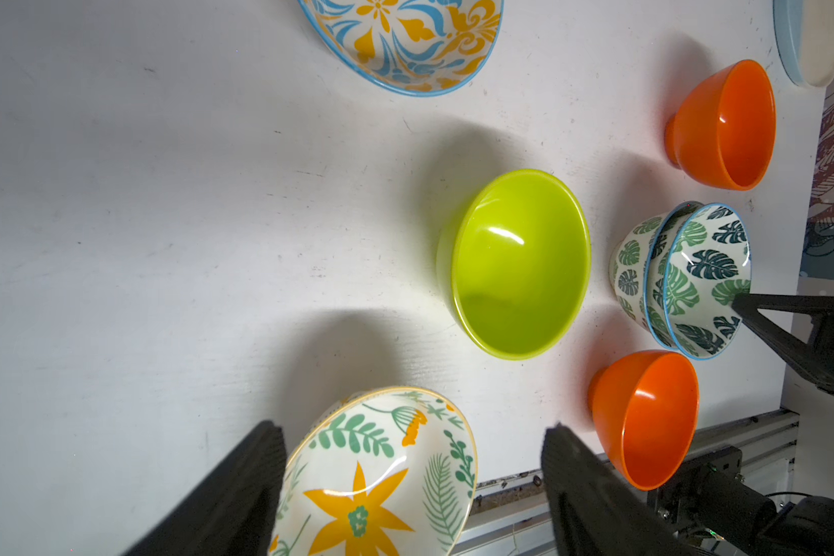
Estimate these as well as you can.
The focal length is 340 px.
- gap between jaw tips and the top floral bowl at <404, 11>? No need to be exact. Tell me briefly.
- 0.23 meters, roughly.
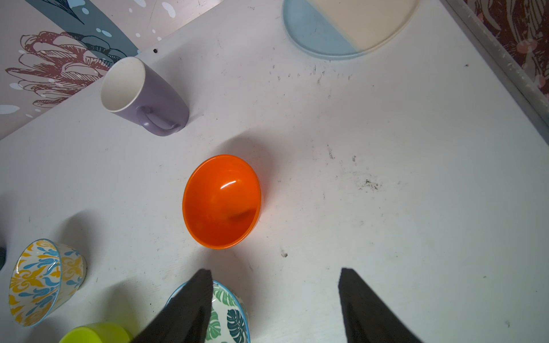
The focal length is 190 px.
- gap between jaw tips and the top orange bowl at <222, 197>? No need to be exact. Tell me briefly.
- 0.21 meters, roughly.
